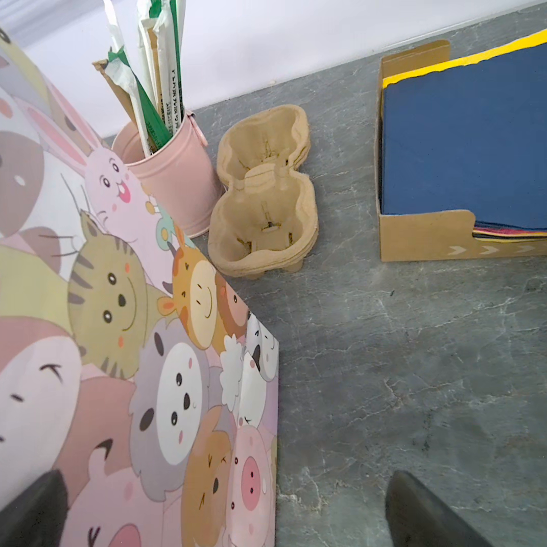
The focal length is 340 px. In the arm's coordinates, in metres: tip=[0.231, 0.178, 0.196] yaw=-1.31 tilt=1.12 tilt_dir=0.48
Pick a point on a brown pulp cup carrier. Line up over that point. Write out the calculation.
Brown pulp cup carrier: at (265, 213)
Where the gripper would land: (335, 524)
Error right in the image: about -0.017 m
Error up in the image: about 0.258 m
Image right, in the arm's axes = (cos(yaw), sin(yaw)) = (cos(-1.31), sin(-1.31)) = (0.258, -0.966)
Image up, in the arm's axes = (-sin(yaw), cos(yaw)) = (0.966, 0.258)
Move = error right * image right + error up * image up = -0.017 * (0.258, -0.966) + 0.258 * (0.966, 0.258) = (0.245, 0.083) m
New position = tip + move = (0.231, 0.178) + (0.245, 0.083) = (0.476, 0.261) m
Distance to move = sqrt(0.245^2 + 0.083^2) = 0.259 m
Lined up already (within 0.02 m)? 0.259 >= 0.02, so no
